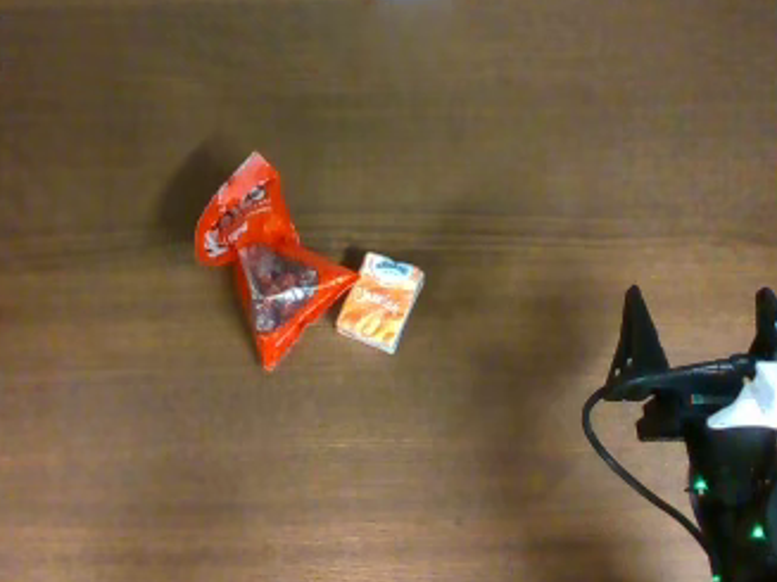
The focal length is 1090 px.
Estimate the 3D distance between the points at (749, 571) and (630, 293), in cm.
19.5
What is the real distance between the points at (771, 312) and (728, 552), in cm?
17.9
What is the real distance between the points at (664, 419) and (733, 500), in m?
0.06
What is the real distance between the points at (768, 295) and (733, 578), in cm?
20.4
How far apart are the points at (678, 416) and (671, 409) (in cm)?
1.2
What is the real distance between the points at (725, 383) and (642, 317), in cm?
6.8
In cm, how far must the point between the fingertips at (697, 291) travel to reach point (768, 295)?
4.9
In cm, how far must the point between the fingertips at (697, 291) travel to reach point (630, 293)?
5.1
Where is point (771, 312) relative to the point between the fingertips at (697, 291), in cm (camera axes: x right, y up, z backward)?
4.9, -1.4, 0.9
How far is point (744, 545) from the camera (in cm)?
63.2
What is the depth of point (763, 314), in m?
0.77
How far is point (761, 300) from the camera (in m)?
0.77
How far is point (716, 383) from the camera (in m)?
0.70
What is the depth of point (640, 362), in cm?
70.2
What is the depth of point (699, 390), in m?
0.70
